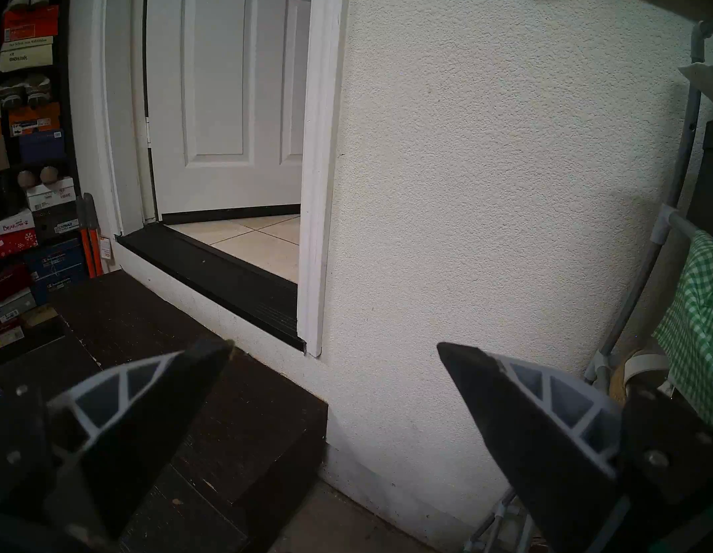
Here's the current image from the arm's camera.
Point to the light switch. I can't tell, because I don't see any light switch.
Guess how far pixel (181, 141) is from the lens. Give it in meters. 1.000 m
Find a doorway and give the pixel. (232, 118)
